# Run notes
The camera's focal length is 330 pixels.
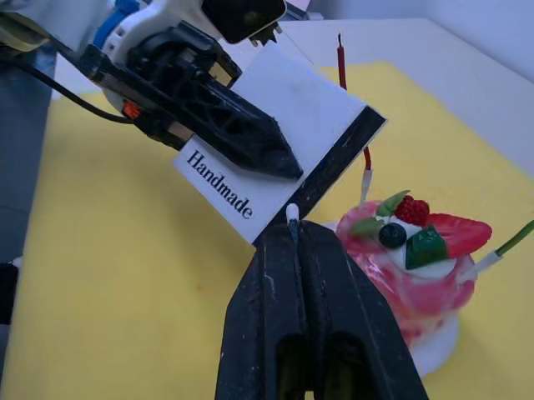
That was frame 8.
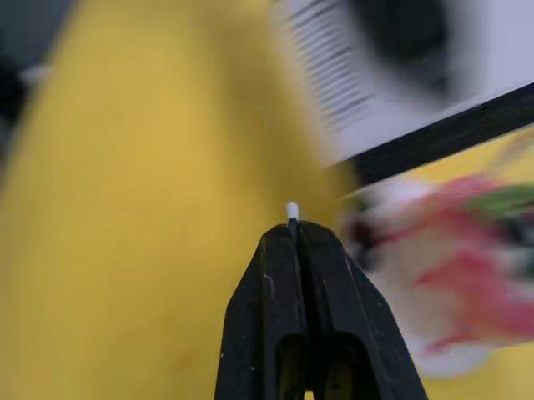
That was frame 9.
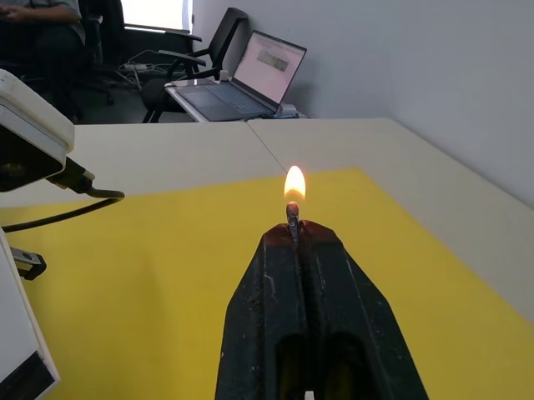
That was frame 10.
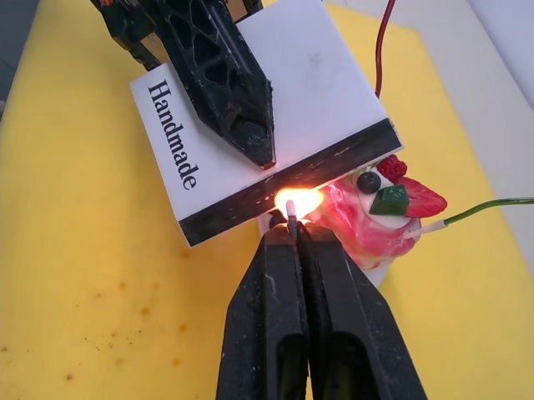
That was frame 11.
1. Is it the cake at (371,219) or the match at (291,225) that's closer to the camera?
match
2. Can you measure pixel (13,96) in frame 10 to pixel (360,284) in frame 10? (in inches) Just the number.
6
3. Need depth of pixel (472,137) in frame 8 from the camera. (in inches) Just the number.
17
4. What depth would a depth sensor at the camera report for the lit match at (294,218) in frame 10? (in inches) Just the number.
4
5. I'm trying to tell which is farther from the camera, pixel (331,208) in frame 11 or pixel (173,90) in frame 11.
pixel (331,208) in frame 11
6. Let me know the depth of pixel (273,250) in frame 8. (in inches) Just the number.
3
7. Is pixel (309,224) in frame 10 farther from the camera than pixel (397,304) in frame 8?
no
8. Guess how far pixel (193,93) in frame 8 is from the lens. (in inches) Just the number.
6
